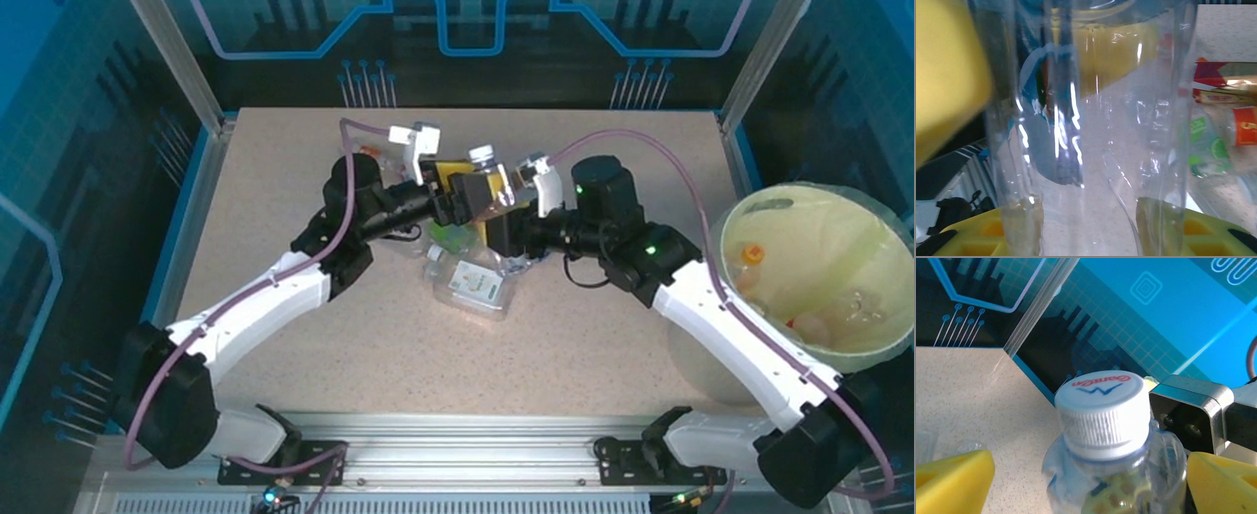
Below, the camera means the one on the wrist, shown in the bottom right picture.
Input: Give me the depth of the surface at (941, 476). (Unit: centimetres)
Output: That's 6.7cm.
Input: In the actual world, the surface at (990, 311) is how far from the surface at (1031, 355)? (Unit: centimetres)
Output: I'd say 22.9cm.
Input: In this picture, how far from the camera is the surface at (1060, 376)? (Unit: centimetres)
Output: 77.9cm.
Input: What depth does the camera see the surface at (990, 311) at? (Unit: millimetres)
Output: It's about 625mm away.
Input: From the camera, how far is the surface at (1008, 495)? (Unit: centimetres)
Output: The camera is 39.7cm from the surface at (1008, 495).
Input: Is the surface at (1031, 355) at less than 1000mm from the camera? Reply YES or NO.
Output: YES
